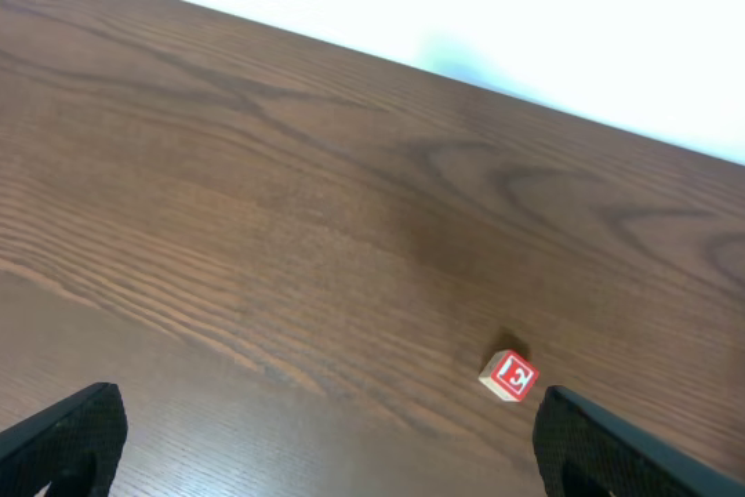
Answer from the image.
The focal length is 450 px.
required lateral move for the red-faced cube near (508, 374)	right
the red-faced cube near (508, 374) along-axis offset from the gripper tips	21 centimeters
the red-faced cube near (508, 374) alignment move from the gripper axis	right 15 centimeters / down 18 centimeters
